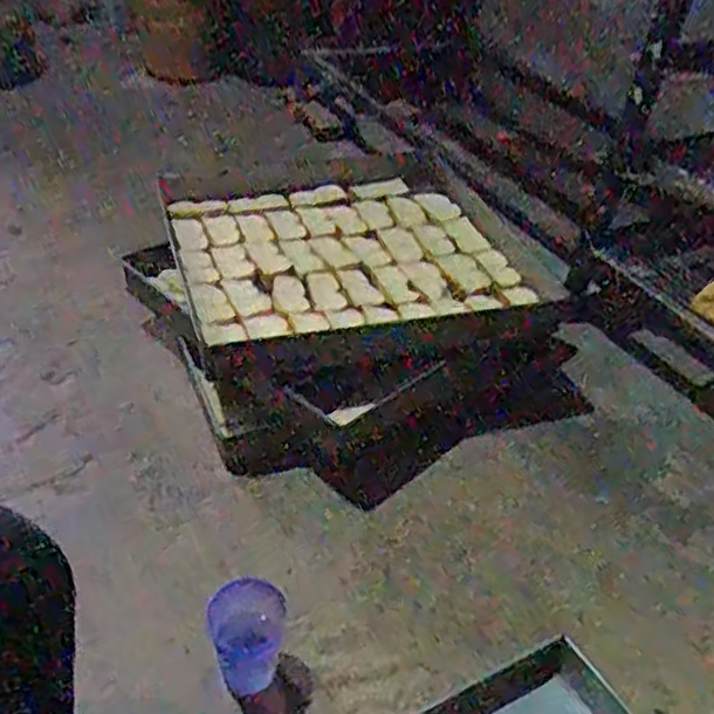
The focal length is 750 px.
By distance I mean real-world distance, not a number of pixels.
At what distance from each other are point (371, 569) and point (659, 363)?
1.686 ft

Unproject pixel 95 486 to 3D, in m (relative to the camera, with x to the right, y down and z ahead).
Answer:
(-0.337, 0.167, 0.974)

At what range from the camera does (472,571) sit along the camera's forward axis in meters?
0.91

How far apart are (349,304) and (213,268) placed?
0.649 feet

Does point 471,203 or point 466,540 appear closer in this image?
point 466,540

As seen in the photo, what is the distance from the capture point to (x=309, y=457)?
0.97 metres

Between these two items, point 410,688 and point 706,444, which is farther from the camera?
point 706,444

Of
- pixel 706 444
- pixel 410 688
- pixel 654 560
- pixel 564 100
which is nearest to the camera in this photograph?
pixel 410 688

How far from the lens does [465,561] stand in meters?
0.92

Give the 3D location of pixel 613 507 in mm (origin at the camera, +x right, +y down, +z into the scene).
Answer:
(335, 196, 985)

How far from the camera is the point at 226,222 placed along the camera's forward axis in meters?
1.22

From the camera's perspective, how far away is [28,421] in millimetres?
1029

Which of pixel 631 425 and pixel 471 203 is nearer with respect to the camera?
pixel 631 425

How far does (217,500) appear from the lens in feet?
3.12

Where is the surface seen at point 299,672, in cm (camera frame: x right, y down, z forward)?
(-5.9, 32.2, 77.0)

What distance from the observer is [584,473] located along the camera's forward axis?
3.314 ft

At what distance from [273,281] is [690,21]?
0.67m

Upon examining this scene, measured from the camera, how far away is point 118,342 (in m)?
1.02

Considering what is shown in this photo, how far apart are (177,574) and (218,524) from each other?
75mm

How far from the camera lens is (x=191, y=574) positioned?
0.90 metres

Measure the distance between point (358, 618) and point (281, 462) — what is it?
8.85 inches

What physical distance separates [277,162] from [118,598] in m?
0.72

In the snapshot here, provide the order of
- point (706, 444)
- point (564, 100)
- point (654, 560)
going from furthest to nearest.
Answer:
point (564, 100) > point (706, 444) > point (654, 560)
